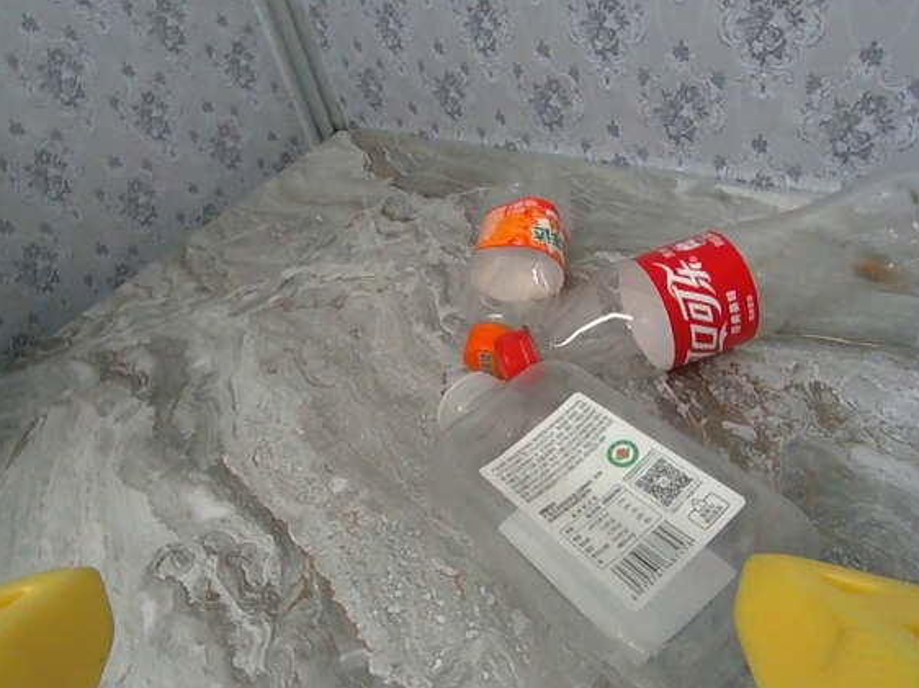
When adding a border on one side to centre the red label at <692, 299>, which side is left without a border, left or right?
=> left
Keeping the orange label at <520, 244> visible while masking the red label at <692, 299>, from which side of the image should a card slide in: left or right?
=> right
In pixel coordinates with the origin at the top-left and y increasing downward, which has the smaller y value: the red label at <692, 299> or the white label at <610, 505>?
=> the red label
Does a band rising from the image's bottom edge touch the red label at <692, 299> before it touches the white label at <610, 505>?
=> no
To look directly at the white label at <610, 505>, should a person facing the camera head-on turn left or right?
=> left
